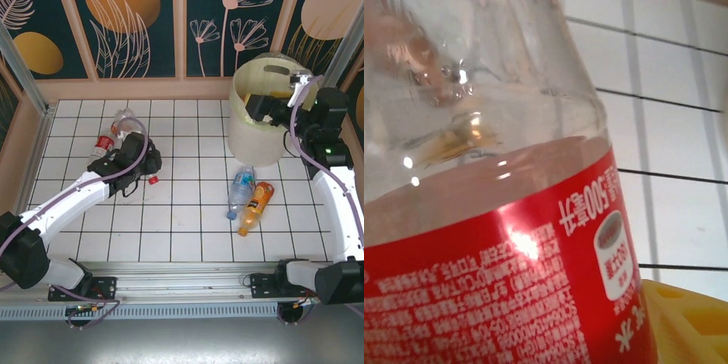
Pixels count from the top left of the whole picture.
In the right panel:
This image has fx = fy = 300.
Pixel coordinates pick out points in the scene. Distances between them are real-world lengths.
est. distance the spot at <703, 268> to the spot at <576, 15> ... 33.7 cm
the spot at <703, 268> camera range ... 32.1 cm
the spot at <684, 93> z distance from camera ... 39.6 cm
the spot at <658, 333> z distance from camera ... 7.2 cm
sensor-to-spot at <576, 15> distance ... 38.8 cm
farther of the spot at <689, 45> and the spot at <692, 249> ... the spot at <689, 45>
